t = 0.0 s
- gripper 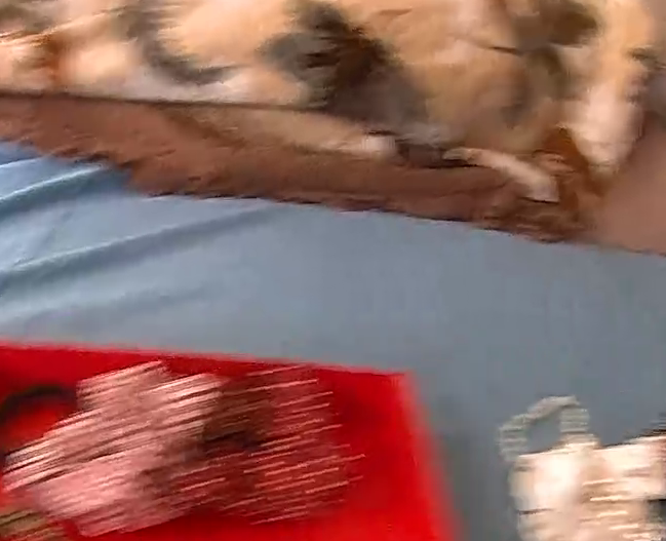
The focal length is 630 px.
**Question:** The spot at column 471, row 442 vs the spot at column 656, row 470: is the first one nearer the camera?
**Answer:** No.

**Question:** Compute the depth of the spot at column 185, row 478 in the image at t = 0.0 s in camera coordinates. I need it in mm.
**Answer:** 232

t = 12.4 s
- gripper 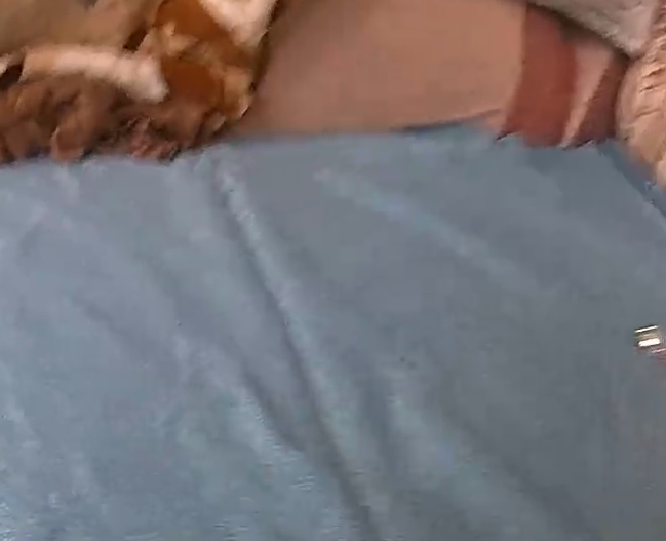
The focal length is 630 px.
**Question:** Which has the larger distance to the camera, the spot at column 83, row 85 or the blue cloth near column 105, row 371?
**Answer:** spot at column 83, row 85

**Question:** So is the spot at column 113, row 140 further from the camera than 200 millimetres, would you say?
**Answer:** Yes.

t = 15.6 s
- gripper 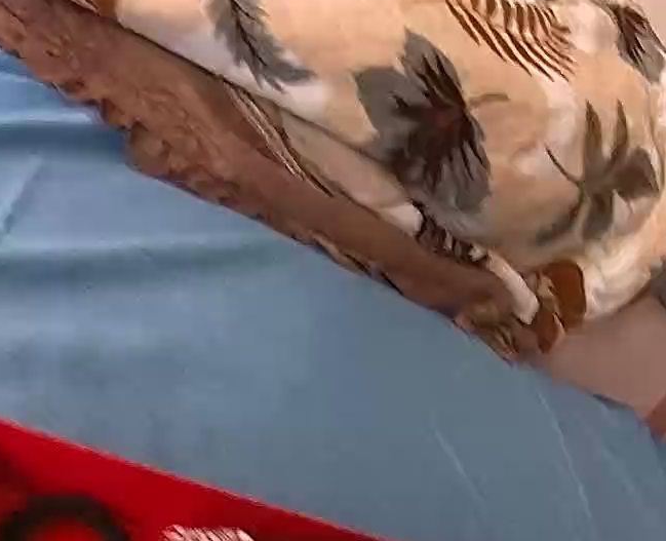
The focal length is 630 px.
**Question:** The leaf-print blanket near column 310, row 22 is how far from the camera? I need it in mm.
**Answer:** 418

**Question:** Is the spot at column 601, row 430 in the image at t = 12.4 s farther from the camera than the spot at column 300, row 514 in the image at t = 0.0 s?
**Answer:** Yes.

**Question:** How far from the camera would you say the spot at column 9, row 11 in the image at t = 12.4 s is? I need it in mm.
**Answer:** 309

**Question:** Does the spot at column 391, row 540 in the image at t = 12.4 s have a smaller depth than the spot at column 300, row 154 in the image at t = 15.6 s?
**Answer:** Yes.

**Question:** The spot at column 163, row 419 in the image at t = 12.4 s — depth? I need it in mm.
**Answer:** 240

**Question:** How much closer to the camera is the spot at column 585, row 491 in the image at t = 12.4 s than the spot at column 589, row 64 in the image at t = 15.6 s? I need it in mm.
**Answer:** 272

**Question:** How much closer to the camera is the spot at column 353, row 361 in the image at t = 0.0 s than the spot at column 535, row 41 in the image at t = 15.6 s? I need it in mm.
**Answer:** 145

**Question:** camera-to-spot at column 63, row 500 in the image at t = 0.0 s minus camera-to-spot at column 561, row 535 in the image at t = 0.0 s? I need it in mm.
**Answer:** -51

